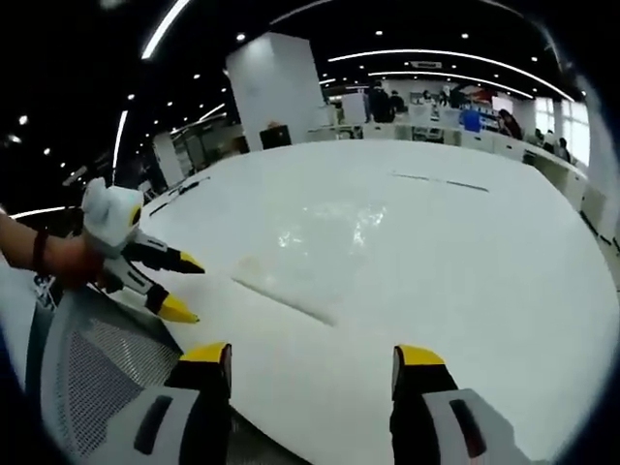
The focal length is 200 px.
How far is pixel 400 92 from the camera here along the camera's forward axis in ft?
12.645

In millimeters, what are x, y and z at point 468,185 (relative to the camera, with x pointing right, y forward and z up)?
(393, 385, 143)

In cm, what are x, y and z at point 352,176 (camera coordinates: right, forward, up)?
(10.9, 52.8, 17.9)

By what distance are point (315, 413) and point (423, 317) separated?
13.9cm

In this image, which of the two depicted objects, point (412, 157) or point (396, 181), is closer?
point (396, 181)

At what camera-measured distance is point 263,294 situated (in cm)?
24.9

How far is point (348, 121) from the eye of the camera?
2.057 metres

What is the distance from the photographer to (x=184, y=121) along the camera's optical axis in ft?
11.503

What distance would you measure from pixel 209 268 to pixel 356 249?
0.801 ft

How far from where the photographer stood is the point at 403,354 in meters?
0.082

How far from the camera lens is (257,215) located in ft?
1.452

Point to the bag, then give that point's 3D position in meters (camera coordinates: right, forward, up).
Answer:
(325,236), at (0.020, 0.325, 0.008)

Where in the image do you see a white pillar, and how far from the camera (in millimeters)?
(276, 91), 2106 millimeters

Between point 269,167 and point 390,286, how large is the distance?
2.547 ft

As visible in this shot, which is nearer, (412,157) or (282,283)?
(282,283)

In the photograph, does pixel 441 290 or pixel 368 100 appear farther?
pixel 368 100

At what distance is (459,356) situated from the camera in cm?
12.7

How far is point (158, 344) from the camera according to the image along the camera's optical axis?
0.193 metres

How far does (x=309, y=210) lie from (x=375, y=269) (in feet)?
0.687
